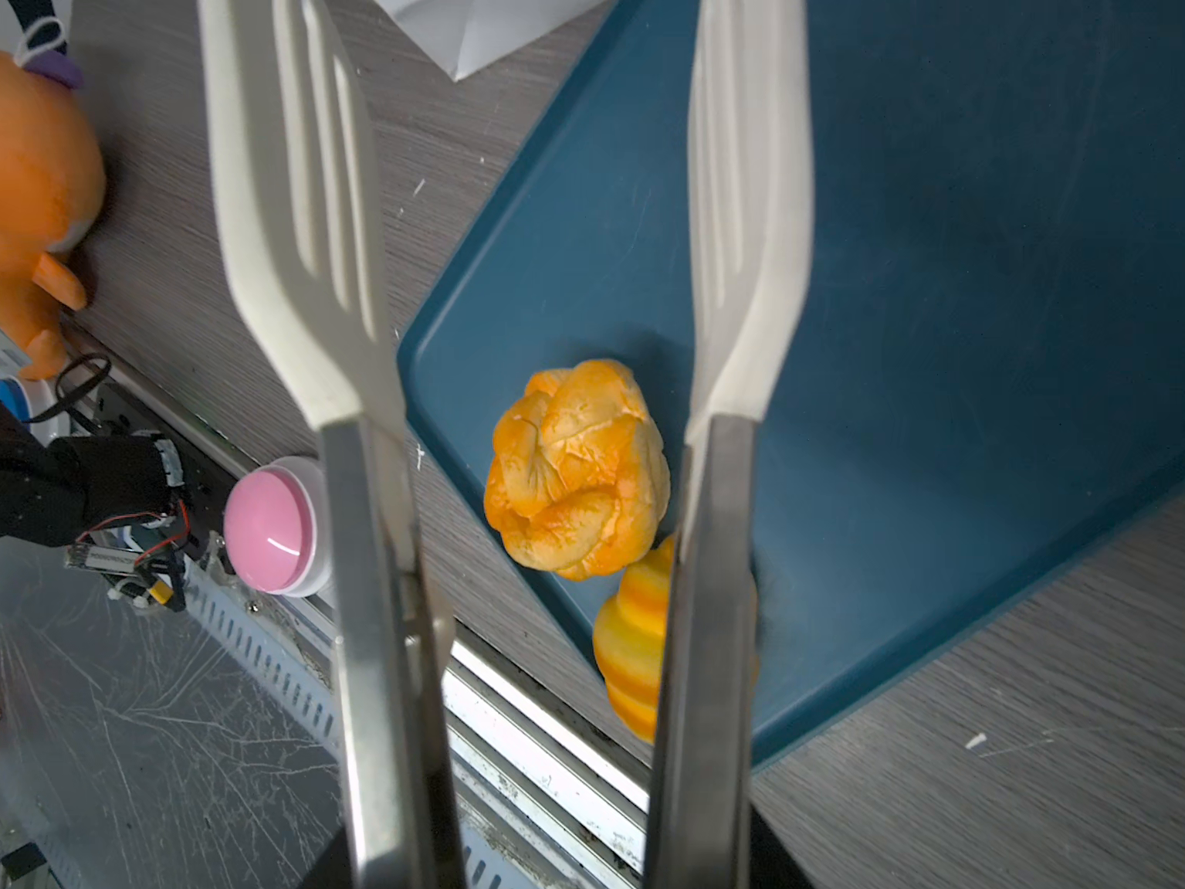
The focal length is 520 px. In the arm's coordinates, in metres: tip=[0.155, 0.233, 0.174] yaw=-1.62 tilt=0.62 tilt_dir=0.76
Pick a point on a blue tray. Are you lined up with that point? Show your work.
Blue tray: pixel (1064, 323)
Going straight down, the gripper lands at: (711, 570)
Error right in the picture ≈ 0.117 m
Error up in the picture ≈ 0.092 m
Picture right, in the arm's axes = (cos(yaw), sin(yaw)) = (cos(-1.62), sin(-1.62)) = (-0.049, -0.999)
Picture up, in the arm's axes = (-sin(yaw), cos(yaw)) = (0.999, -0.049)
Move = error right × picture right + error up × picture up = 0.117 × (-0.049, -0.999) + 0.092 × (0.999, -0.049) = (0.086, -0.121) m
New position = tip + move = (0.155, 0.233) + (0.086, -0.121) = (0.241, 0.112) m
Distance to move = √(0.086² + (-0.121)²) = 0.148 m
Lined up (within 0.02 m)? 0.148 ≥ 0.02, so no
